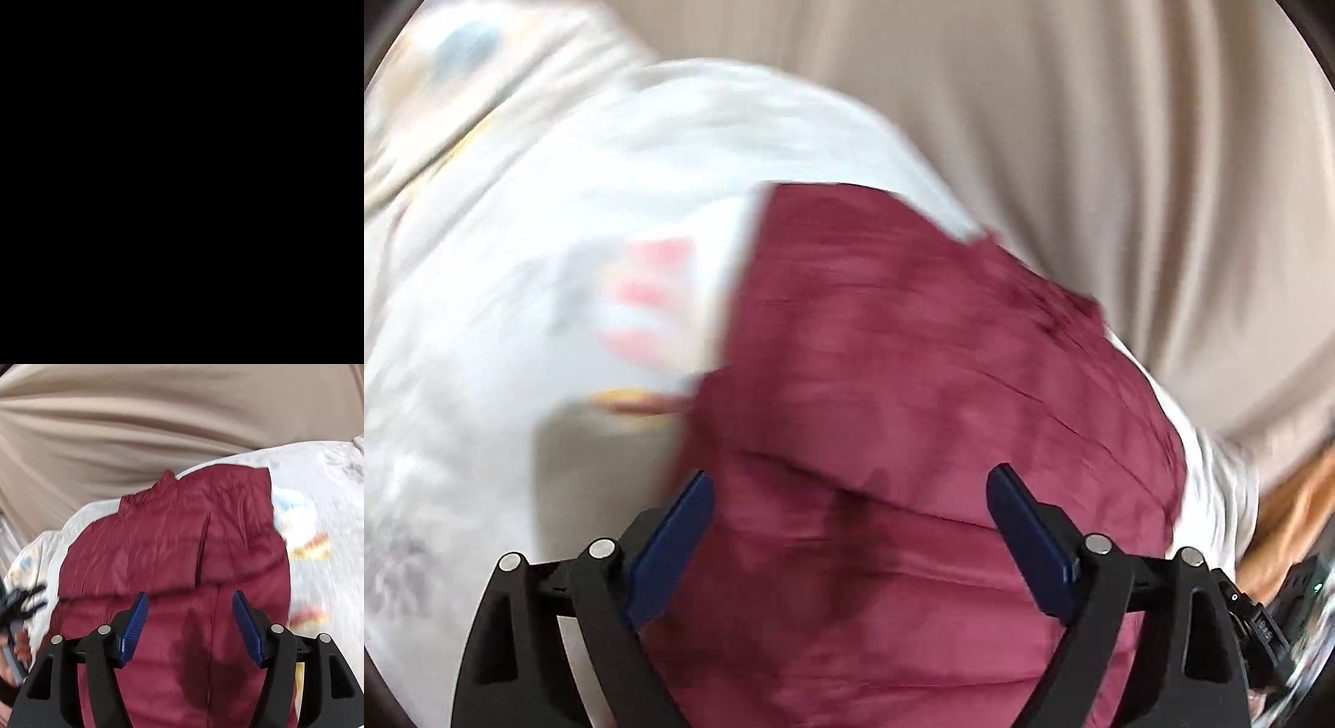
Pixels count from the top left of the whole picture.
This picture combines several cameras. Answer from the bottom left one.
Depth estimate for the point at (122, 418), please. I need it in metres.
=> 0.278 metres
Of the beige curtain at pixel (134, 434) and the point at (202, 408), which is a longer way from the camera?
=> the beige curtain at pixel (134, 434)
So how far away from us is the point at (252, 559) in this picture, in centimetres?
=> 18.4 centimetres
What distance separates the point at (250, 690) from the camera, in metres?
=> 0.102 metres
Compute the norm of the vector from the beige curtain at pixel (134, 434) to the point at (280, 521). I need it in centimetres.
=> 33.7 centimetres
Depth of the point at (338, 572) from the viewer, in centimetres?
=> 12.5 centimetres
